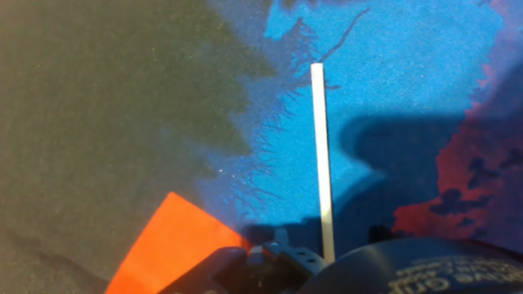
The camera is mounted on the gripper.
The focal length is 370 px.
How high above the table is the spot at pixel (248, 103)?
Around 0.0 cm.
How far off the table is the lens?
Around 20.9 cm.
